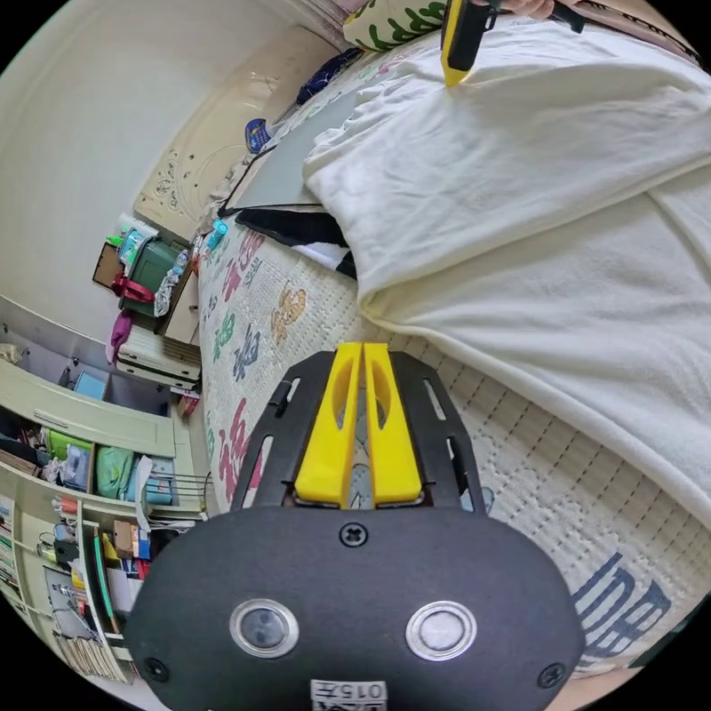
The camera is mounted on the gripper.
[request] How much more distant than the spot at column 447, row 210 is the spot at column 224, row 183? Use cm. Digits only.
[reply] 135.5
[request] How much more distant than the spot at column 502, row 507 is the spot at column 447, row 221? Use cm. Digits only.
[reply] 4.6
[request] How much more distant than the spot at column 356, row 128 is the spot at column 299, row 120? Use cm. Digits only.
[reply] 68.9
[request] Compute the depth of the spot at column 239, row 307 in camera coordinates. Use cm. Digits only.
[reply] 49.2
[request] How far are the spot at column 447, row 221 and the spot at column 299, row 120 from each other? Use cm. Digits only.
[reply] 157.2
